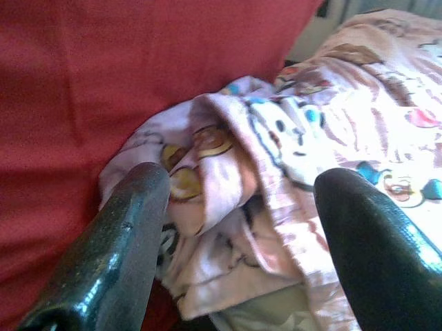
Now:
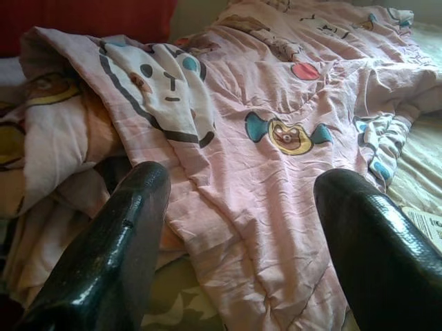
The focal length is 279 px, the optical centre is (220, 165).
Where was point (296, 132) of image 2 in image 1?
[407, 184]
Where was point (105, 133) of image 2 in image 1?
[251, 182]
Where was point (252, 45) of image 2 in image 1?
[364, 81]
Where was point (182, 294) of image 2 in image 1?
[294, 314]
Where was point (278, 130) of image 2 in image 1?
[388, 181]
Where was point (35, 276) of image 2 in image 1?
[192, 277]
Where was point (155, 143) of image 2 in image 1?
[284, 190]
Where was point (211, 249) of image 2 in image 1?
[325, 285]
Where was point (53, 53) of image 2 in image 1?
[214, 111]
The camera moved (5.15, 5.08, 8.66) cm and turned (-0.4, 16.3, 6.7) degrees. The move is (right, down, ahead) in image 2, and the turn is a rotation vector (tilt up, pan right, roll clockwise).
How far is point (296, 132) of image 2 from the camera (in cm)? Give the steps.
Same point in image 1: (407, 184)
Lens distortion: small
Without the rotation = (407, 184) rotated by (0.4, -16.3, -6.7) degrees = (309, 165)
Disparity in y = 165 − 132 = 33 px
Pixels from centre = 165 − 165 = 0 px
Depth = (focal length × move down − pixels from centre × move ahead) / disparity = (279 × 5.08 − 0 × 8.66) / 33 = (1417.32 − 0) / 33 = 1417.32 / 33 = 42.9 cm
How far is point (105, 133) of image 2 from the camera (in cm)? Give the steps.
Same point in image 1: (251, 182)
Lens distortion: small
Without the rotation = (251, 182) rotated by (0.4, -16.3, -6.7) degrees = (173, 181)
Disparity in x = 173 − 105 = 68 px
Pixels from centre = 173 − 220 = -47 px
Depth = (focal length × move right − pixels from centre × move ahead) / disparity = (279 × 5.15 − (-47) × 8.66) / 68 = (1436.85 − (-407.02)) / 68 = 1843.87 / 68 = 27.1 cm
